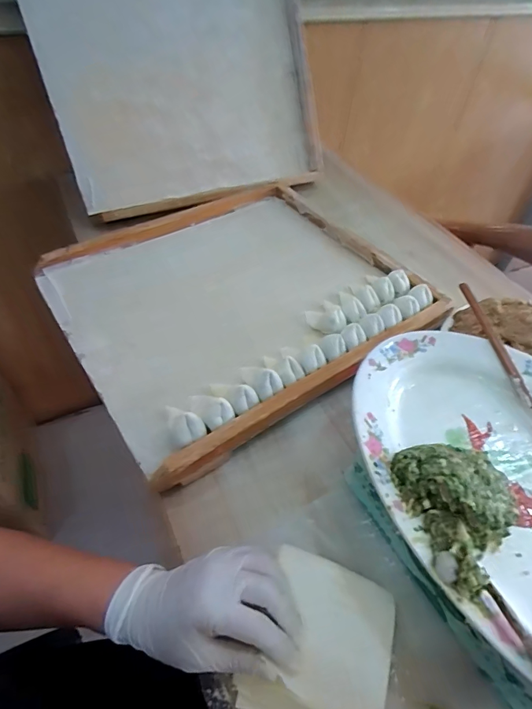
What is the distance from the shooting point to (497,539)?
0.306 m

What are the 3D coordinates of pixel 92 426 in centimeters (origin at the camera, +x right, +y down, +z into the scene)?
(-52.9, 21.9, 125.3)

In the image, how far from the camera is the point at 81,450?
1.166 m

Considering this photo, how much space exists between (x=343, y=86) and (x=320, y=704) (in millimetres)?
1222

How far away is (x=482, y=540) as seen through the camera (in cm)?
30.7

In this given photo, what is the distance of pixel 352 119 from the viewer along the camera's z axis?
114.4 centimetres

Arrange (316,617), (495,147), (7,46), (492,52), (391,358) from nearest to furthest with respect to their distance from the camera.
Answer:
1. (316,617)
2. (391,358)
3. (7,46)
4. (492,52)
5. (495,147)

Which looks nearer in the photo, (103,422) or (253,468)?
(253,468)

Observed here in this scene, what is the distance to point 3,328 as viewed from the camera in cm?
104.5

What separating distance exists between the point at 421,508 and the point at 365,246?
43.2 cm

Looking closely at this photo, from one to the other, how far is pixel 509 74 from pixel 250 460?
1.393 meters

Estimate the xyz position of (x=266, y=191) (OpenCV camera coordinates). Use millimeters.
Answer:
(1, -306, 770)

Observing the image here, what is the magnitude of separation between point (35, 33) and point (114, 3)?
7.34 inches

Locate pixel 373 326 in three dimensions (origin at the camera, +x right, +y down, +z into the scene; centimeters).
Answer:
(13.6, -3.6, 52.1)

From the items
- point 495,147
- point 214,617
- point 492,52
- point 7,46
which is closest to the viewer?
point 214,617

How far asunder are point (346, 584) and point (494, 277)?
1.928 feet

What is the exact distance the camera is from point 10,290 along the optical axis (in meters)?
0.985

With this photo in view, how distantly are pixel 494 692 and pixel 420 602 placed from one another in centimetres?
7.2

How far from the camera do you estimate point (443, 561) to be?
10.63 inches

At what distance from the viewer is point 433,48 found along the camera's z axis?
43.23 inches

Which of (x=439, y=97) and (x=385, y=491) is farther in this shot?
(x=439, y=97)

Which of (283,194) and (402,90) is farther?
(402,90)

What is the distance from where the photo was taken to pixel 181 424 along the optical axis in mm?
420
